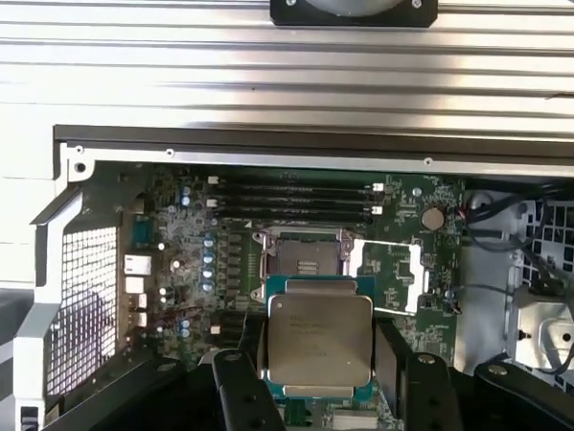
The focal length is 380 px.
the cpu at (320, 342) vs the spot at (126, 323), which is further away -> The spot at (126, 323).
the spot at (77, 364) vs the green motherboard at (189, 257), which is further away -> The green motherboard at (189, 257).
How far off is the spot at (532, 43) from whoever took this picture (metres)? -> 0.194 metres.
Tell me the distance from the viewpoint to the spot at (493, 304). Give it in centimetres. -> 36.9 centimetres.
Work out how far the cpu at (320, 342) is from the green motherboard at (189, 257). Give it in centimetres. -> 22.7 centimetres.
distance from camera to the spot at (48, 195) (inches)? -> 8.2 inches.
